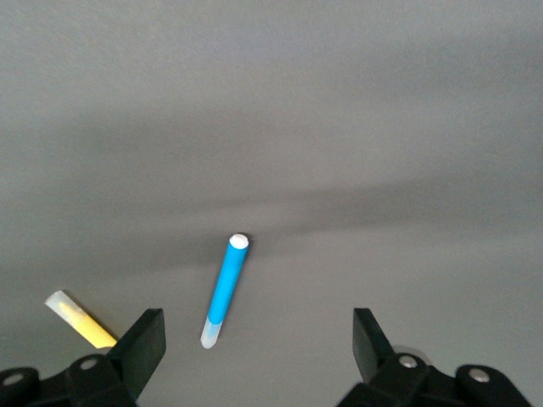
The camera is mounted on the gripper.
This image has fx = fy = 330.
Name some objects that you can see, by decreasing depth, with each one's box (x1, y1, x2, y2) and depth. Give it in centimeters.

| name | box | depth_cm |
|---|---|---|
| yellow marker | [45, 291, 117, 348] | 29.6 |
| blue marker | [201, 234, 249, 348] | 26.0 |

